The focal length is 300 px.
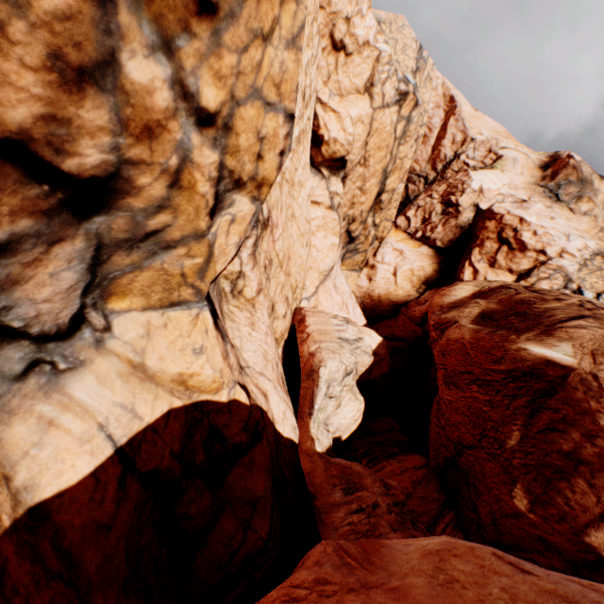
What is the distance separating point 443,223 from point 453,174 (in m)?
9.88

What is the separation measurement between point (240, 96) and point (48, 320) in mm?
6118

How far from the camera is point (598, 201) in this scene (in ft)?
110

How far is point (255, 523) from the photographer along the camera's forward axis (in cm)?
893

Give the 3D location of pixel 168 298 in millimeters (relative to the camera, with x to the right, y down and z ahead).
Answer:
(-3607, -89, 8156)

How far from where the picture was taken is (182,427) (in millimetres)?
8234

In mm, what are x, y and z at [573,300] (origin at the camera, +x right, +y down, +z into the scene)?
(14270, -74, 15883)

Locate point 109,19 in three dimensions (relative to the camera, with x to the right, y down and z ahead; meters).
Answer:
(-2.44, -3.58, 3.83)

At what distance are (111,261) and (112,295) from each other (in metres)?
1.12

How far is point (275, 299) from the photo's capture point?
15414 millimetres

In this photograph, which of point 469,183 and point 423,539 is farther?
point 469,183

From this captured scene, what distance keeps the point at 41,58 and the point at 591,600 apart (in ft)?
35.0

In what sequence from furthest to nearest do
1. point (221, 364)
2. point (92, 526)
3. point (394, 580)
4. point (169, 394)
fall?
point (221, 364) > point (169, 394) > point (92, 526) > point (394, 580)

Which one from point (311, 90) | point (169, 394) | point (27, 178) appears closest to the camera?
point (27, 178)

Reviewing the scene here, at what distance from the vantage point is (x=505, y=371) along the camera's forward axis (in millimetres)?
12945

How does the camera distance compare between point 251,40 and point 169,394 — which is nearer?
point 251,40

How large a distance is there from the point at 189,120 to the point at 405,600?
341 inches

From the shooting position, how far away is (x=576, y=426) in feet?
35.0

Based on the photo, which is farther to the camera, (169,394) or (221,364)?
(221,364)

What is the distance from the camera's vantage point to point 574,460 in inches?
413

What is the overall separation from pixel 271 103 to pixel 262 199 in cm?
232

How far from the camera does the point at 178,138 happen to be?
220 inches

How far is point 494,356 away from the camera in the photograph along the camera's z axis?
43.6 feet
